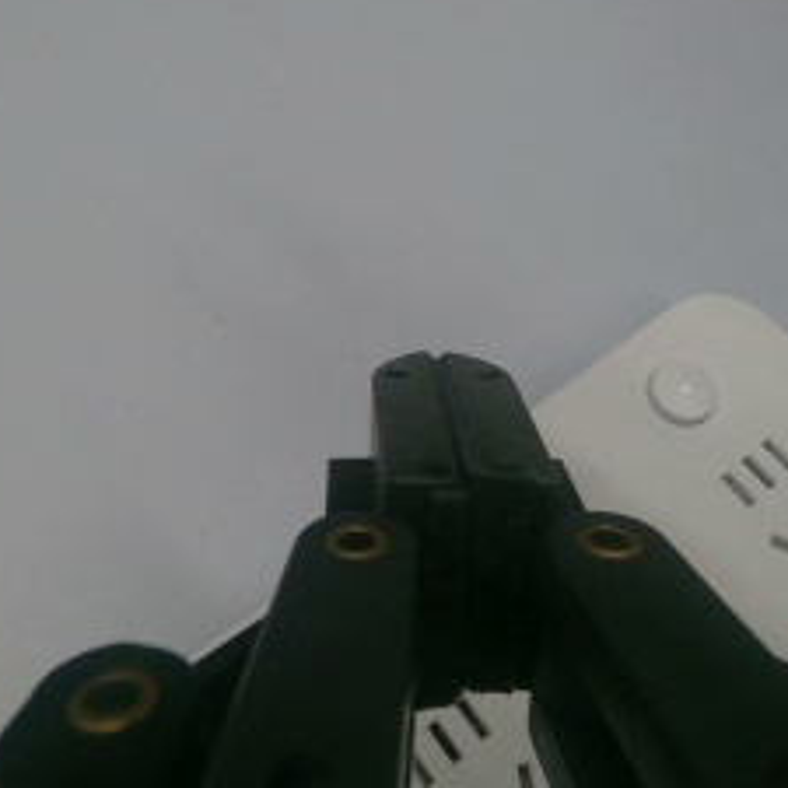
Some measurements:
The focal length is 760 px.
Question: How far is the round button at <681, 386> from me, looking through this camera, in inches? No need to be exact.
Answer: 6in.

